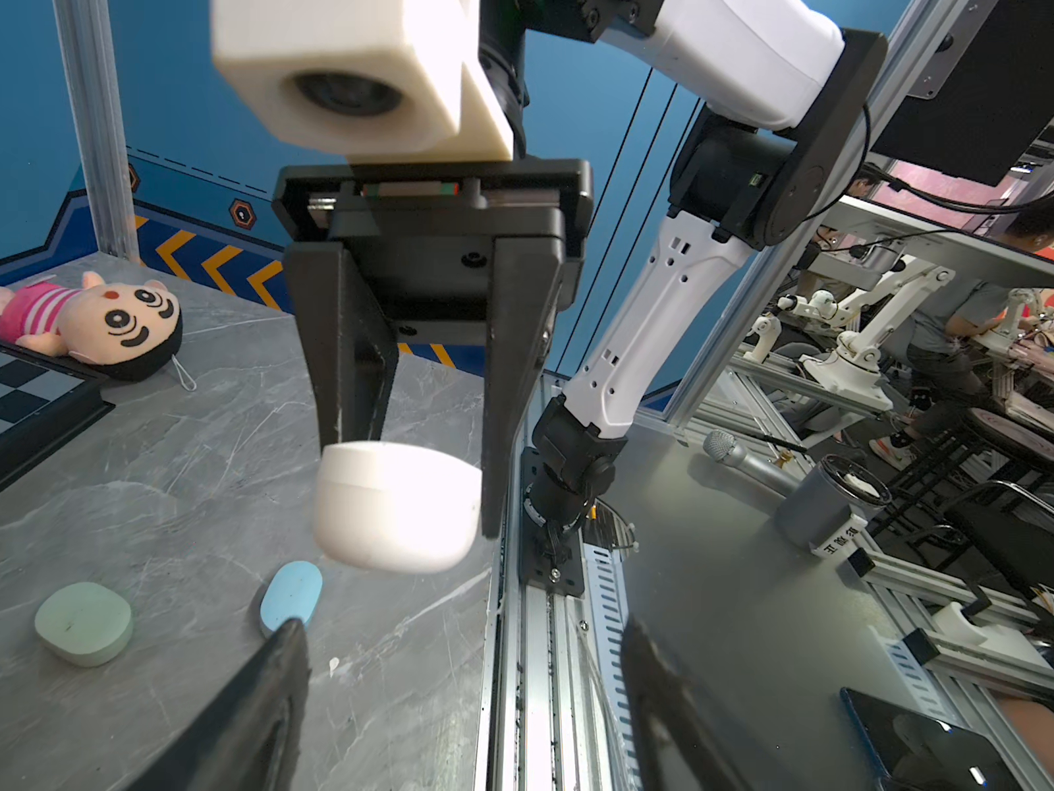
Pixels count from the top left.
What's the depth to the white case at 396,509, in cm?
9.7 cm.
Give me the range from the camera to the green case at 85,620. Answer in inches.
12.1 in.
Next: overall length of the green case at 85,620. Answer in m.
0.062 m.
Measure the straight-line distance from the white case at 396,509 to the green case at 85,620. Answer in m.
0.350 m.
